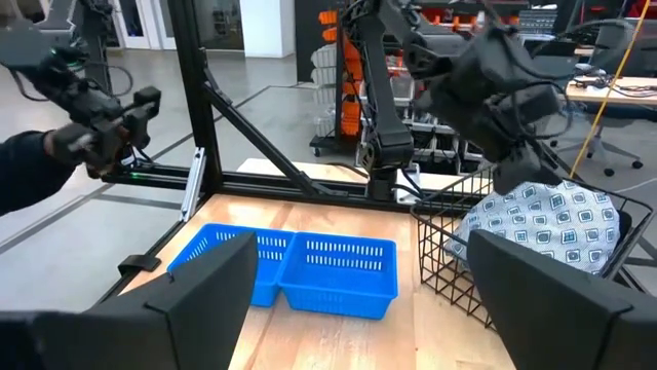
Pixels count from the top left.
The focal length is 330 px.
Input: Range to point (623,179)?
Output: 2.61 meters
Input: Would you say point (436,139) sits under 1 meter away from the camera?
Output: no
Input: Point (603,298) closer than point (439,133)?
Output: yes
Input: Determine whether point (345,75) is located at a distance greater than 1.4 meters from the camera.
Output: yes
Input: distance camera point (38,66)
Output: 0.42 meters
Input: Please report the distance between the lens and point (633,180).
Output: 2.59 meters
